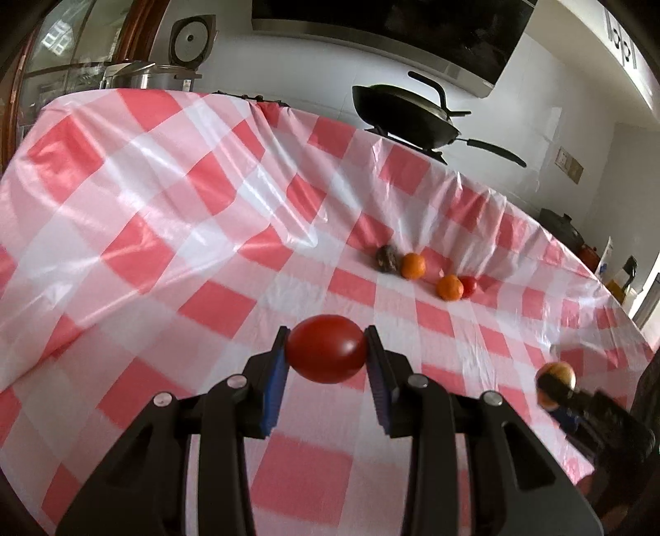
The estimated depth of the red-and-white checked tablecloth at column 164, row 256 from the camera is 0.193 meters.
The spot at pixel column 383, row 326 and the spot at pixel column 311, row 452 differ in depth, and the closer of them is the spot at pixel column 311, row 452.
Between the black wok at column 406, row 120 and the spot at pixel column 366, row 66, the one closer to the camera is the black wok at column 406, row 120.
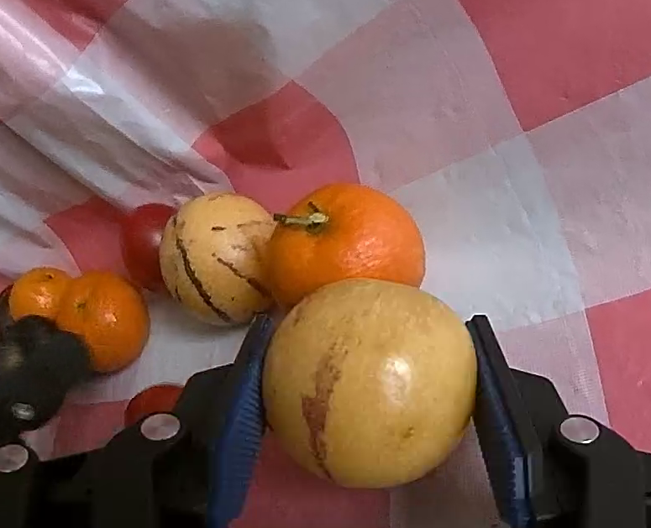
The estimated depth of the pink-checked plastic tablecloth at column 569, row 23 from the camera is 0.118 meters.
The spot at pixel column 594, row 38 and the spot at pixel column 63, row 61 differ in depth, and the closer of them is the spot at pixel column 594, row 38.
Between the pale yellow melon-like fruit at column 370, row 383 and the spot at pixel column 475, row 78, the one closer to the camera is the pale yellow melon-like fruit at column 370, row 383.
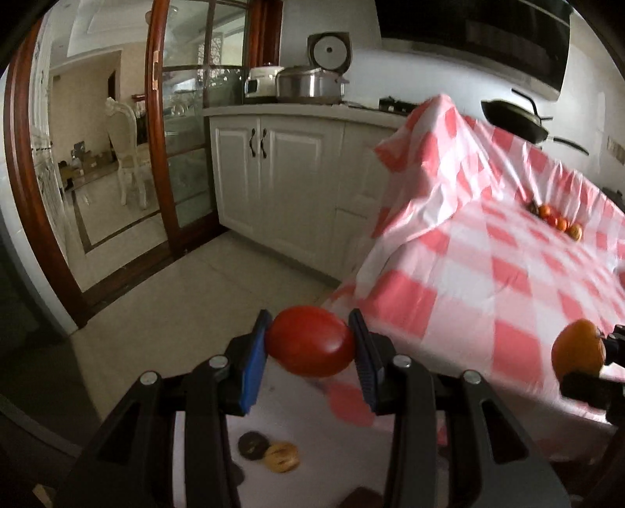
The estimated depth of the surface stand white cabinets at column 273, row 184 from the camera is 0.970 meters.
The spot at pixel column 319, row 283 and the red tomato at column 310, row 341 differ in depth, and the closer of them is the red tomato at column 310, row 341.
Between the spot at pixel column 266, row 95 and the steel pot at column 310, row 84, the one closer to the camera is the steel pot at column 310, row 84.
